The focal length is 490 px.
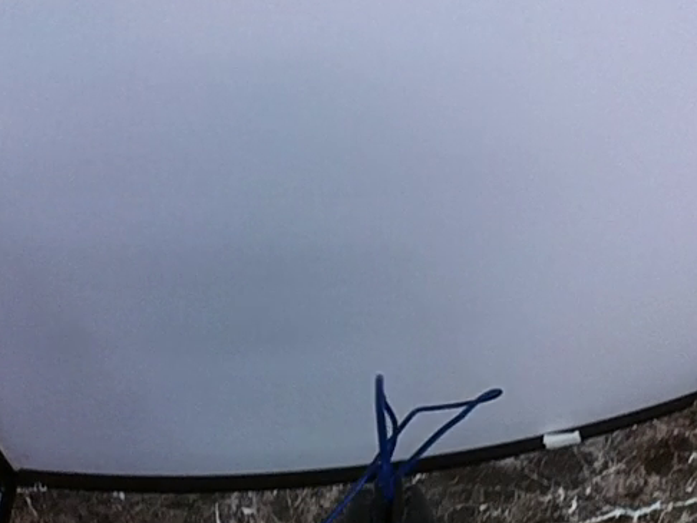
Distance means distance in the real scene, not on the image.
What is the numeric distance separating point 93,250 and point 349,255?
0.747 ft

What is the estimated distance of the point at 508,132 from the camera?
1.291 feet

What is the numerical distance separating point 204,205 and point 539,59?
11.82 inches

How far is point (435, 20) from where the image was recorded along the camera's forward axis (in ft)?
1.09

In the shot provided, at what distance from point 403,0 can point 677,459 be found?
2.460 feet

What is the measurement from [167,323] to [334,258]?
6.78 inches

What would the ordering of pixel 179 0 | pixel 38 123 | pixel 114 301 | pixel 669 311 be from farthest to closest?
pixel 669 311 > pixel 114 301 > pixel 38 123 > pixel 179 0

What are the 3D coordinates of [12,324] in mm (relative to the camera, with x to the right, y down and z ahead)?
(-341, 66, 417)

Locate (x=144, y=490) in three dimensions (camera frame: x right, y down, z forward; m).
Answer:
(-0.265, 0.294, 0.551)

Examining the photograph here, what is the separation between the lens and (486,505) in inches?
22.28

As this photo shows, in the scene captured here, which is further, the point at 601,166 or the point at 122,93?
the point at 601,166

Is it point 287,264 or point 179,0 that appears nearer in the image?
point 179,0

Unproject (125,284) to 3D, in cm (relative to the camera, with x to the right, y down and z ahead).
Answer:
(-20.2, 2.2, 41.5)

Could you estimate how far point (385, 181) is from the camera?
0.40 meters

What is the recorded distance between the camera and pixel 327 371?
51.6 cm

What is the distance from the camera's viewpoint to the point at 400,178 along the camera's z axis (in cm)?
40.3

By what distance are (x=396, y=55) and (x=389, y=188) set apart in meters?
0.11

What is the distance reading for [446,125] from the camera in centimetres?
38.2

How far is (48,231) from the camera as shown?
0.37 m

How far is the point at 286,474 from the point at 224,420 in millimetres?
134

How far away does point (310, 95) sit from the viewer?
0.35 meters

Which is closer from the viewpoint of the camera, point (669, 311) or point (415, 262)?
point (415, 262)

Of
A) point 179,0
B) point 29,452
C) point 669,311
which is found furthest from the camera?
point 669,311
